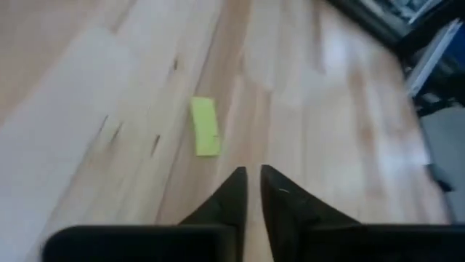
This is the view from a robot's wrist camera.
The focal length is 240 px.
Input: Measure the width of the short bar from the image. Report lengths in centimetres. Just the number.
Output: 2.1
Input: What is the length of the short bar at its widest or tallest, whichever is longer (centimetres)? Just the number.
Output: 5.2
Input: How far away from the viewer does the short bar sit (centimetres)? Just the number.
Output: 19.0
